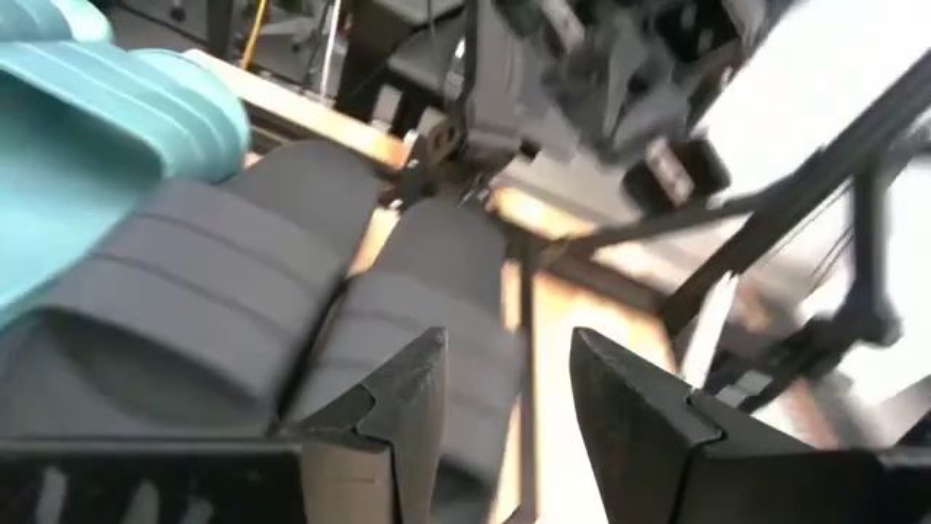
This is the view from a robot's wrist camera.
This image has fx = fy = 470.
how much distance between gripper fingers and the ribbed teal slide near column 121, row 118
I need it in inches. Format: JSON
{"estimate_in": 7.9}
